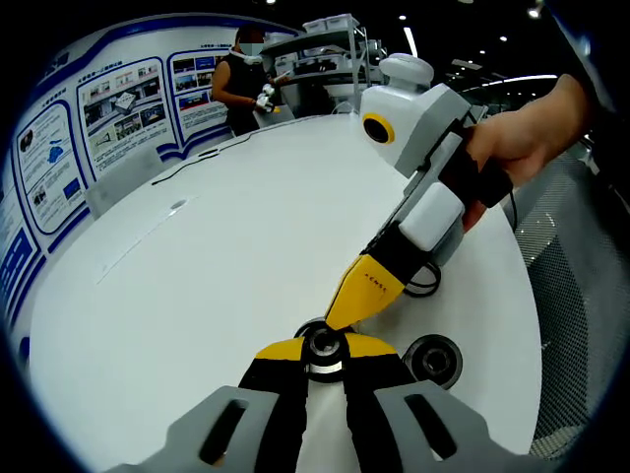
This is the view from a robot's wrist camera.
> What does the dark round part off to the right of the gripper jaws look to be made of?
It looks like dark metal, though it could be a hard plastic.
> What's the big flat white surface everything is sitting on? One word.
Table
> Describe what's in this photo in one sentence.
A fisheye view over a white table shows yellow-tipped gripper jaws at a small round part, a hand holding another white and yellow gripper device to it, a second round part nearby, and a masked person by shelves and wall posters in the background.
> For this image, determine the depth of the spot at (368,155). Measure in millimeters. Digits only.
467
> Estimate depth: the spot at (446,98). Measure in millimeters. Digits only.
93
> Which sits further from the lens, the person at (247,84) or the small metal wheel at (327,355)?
person
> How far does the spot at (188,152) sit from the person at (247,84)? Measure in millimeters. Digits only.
1199
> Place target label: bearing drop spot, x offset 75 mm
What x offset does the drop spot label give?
75 mm
